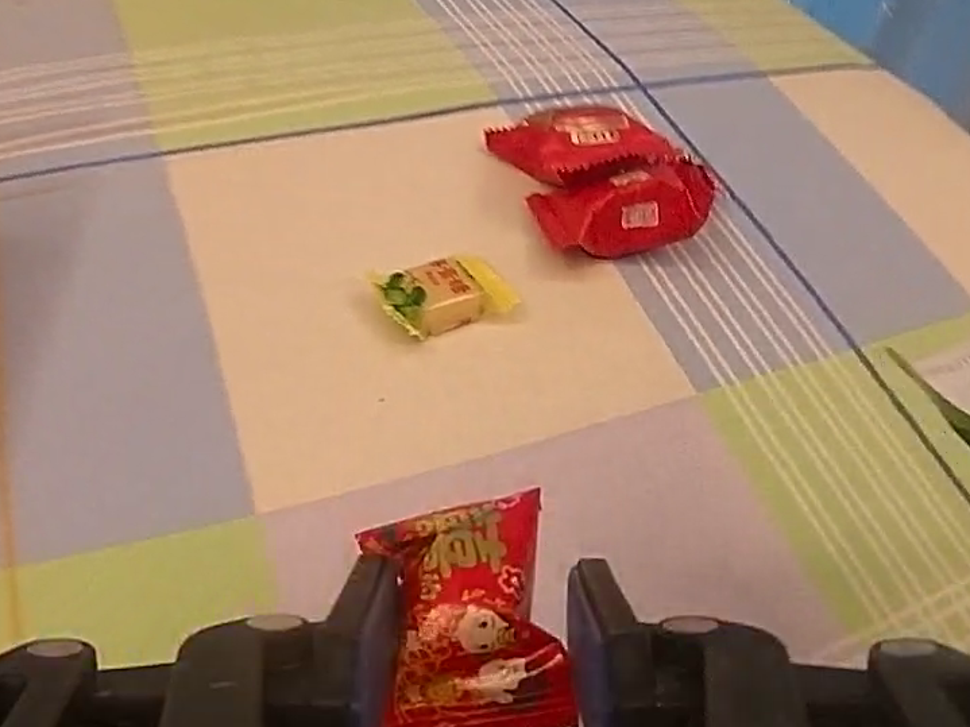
- Write the position of the red candy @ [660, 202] relative to the camera as x, y, z, in inches, using the axes x right, y down, z forward.
= (2.5, -1.9, 14.2)
- quick one: x, y, z of the red snack packet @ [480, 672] from the camera in inches? axes x right, y down, z forward.
= (0.0, 1.9, 5.6)
